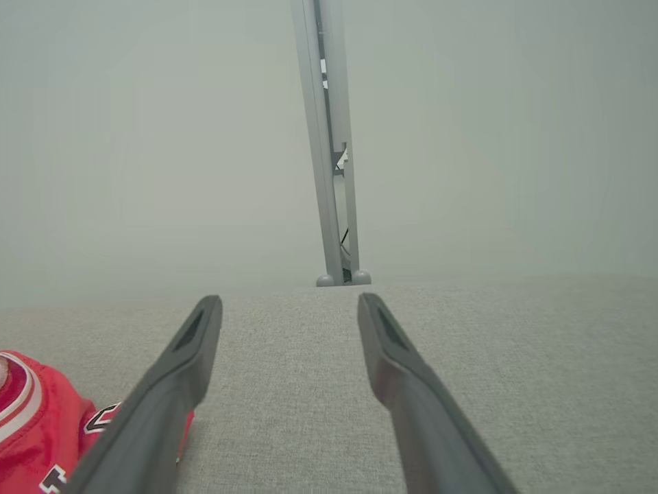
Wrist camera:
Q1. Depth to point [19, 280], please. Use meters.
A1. About 0.764 m.

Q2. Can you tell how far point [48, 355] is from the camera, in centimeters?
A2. About 32.8 cm.

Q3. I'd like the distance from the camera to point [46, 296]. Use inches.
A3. About 30.6 in.

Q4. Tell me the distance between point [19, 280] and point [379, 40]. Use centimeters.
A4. About 98.9 cm.

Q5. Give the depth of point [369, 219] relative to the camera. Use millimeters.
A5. About 692 mm.

